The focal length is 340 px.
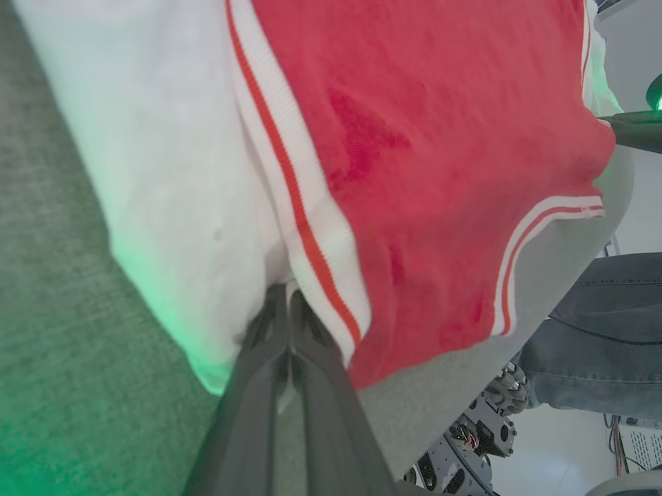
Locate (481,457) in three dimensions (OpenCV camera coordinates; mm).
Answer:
(242, 336, 542)

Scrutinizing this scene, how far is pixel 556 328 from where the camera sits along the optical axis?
30.06 inches

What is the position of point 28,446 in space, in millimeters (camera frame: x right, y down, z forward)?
(-79, 52, 75)

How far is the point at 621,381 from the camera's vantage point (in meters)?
0.642

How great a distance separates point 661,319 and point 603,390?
16.9cm

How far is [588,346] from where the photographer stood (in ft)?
2.295

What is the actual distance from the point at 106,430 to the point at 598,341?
2.819 feet

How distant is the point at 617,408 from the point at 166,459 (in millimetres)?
845

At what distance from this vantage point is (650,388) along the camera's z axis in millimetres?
612

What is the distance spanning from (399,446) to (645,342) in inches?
28.77

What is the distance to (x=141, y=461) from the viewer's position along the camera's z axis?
3.65 inches

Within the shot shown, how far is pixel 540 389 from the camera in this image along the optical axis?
0.742 metres

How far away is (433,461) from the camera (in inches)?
17.97

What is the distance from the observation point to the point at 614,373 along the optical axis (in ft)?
2.144

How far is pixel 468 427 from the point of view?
1.723 feet

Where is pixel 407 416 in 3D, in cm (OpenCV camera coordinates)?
(3.8, 8.5, 17.0)

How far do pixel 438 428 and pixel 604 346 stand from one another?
0.694m
